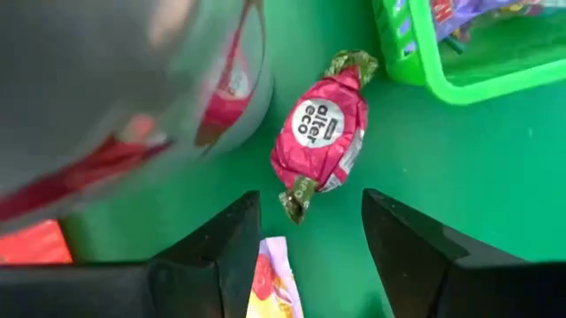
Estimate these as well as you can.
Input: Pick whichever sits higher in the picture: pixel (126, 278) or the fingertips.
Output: The fingertips.
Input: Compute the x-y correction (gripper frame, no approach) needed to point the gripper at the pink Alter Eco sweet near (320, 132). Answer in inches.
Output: Right by 0.2 in and up by 1.0 in.
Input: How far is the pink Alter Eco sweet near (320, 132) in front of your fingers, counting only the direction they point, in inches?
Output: 0.6 in.
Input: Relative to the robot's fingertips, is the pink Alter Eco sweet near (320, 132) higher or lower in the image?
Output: Higher.
